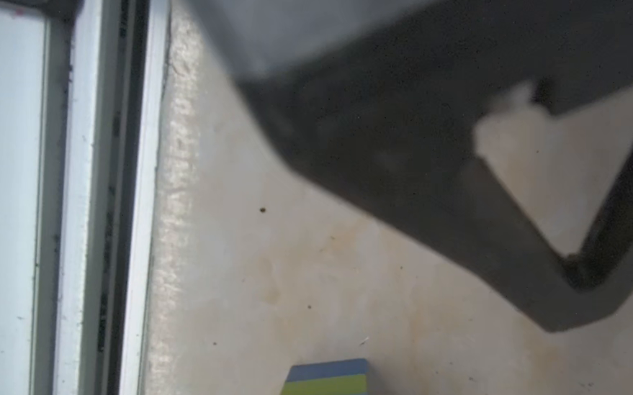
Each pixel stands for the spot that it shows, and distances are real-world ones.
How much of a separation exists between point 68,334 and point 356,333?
4.47 inches

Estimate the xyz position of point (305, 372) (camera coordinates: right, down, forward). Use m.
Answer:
(-0.004, 0.065, 0.187)

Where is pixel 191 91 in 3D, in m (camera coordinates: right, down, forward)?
(-0.045, -0.034, 0.204)

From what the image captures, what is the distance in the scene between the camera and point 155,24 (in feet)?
0.67

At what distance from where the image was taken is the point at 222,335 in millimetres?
203

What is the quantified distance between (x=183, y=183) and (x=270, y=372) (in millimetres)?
78

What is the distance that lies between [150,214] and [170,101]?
0.04m

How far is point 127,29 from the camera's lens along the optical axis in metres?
0.21

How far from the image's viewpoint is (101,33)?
20.2 cm

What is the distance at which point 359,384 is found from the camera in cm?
16.7

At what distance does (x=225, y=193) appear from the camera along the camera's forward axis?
0.20 m

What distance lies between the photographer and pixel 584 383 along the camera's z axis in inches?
7.32

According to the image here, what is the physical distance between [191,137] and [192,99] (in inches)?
0.51

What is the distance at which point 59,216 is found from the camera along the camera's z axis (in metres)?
0.21

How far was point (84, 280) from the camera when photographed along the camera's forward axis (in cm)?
20.2

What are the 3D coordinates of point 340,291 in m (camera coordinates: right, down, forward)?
(0.010, 0.036, 0.197)

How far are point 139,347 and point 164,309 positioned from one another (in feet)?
0.06

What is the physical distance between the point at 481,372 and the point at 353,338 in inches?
2.24
